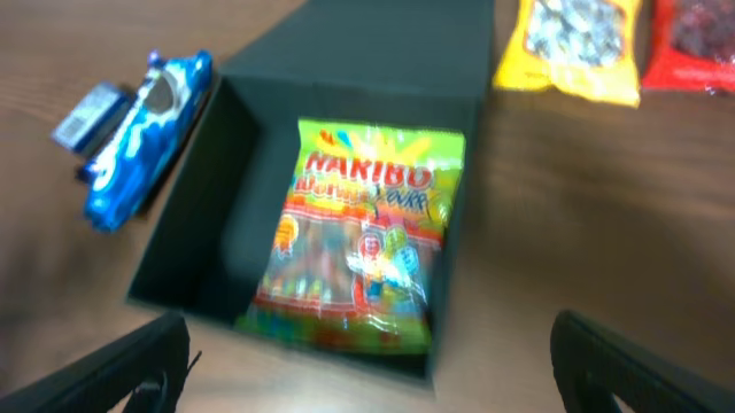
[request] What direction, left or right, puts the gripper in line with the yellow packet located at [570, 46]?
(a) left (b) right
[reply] (b) right
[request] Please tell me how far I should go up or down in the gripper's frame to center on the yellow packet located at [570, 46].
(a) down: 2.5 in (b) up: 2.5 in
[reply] (b) up: 2.5 in
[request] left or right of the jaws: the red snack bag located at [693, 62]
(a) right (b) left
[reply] (a) right
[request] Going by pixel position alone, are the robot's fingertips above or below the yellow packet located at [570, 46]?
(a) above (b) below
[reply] (b) below
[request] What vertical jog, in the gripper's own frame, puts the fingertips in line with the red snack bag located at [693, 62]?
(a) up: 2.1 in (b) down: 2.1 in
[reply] (a) up: 2.1 in
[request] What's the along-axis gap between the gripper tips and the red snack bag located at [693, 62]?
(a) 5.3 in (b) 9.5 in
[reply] (b) 9.5 in
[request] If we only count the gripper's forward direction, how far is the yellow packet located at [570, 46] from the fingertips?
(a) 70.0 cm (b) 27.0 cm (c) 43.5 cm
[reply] (b) 27.0 cm
